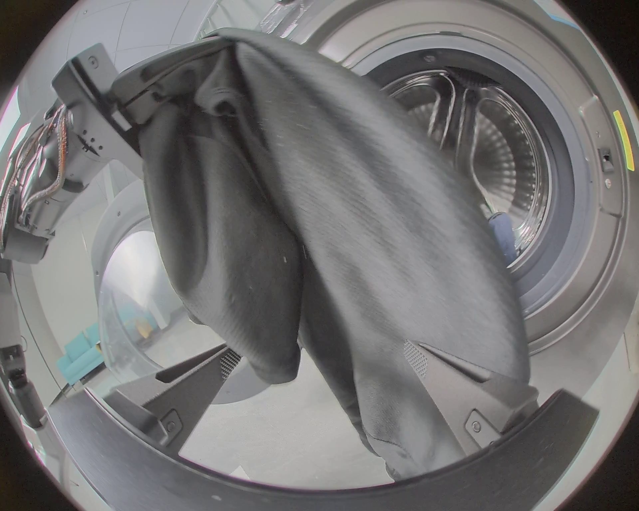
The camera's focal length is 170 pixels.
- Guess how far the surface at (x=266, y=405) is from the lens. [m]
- 0.449 meters
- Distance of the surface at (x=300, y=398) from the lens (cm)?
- 44.9 centimeters
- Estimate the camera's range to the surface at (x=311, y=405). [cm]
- 41.4 centimeters
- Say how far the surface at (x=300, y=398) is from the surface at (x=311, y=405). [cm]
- 5.2 centimeters
